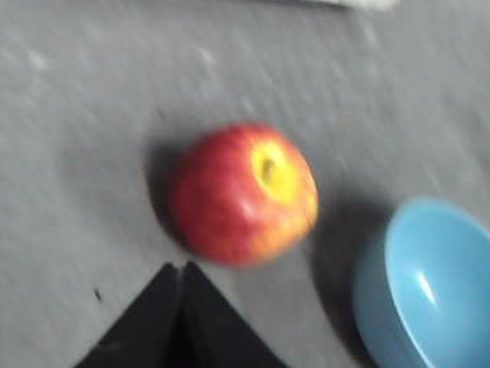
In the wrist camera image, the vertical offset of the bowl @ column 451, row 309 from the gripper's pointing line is 186 mm down.
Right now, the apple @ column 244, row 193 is 190 mm from the gripper tips.
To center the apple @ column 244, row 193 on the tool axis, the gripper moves 30 mm right and 69 mm down.
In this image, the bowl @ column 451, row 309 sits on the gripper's right.
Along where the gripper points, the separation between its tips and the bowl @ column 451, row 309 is 242 mm.
